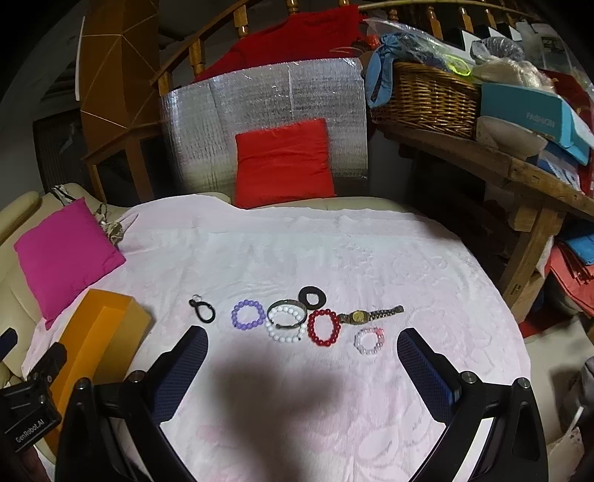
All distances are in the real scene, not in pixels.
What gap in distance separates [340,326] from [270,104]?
982mm

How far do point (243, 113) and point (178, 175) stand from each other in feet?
1.607

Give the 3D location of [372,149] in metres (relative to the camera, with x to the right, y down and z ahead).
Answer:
(0.339, -0.527, 0.949)

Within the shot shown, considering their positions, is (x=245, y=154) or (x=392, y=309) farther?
(x=245, y=154)

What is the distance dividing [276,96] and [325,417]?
3.636 feet

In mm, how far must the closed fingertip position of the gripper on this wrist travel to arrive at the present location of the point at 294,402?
175

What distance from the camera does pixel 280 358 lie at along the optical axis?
0.963 ft

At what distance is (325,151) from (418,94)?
48.4cm

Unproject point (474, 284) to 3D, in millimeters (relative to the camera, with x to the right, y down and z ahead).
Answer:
(342, 45, 354)

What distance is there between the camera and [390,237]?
1.662 feet

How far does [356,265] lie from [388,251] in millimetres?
86

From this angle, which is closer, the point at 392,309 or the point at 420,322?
the point at 420,322

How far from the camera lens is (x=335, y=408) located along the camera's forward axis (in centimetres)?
22.8

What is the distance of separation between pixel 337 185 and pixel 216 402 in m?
1.040

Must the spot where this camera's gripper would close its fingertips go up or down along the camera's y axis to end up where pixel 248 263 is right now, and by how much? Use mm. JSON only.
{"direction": "up", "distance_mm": 32}

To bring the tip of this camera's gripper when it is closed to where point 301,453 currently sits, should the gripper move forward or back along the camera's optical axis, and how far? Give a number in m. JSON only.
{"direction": "forward", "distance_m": 0.059}

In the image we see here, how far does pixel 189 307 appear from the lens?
38.3cm

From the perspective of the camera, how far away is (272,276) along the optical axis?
436mm

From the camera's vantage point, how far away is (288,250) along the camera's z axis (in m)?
0.508

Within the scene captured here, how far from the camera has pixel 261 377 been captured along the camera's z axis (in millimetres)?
271

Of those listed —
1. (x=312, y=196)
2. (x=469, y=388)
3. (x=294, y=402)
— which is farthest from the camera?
(x=312, y=196)

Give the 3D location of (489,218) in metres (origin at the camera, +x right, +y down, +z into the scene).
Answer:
(0.650, -0.147, 0.577)

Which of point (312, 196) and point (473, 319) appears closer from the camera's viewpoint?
point (473, 319)

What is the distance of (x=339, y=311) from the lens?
0.354 m

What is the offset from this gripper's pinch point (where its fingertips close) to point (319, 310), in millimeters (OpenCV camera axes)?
(29, 42, 228)

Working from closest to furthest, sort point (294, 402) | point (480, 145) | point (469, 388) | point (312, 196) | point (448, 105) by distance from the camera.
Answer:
point (469, 388), point (294, 402), point (480, 145), point (448, 105), point (312, 196)

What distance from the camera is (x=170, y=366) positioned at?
0.231 feet
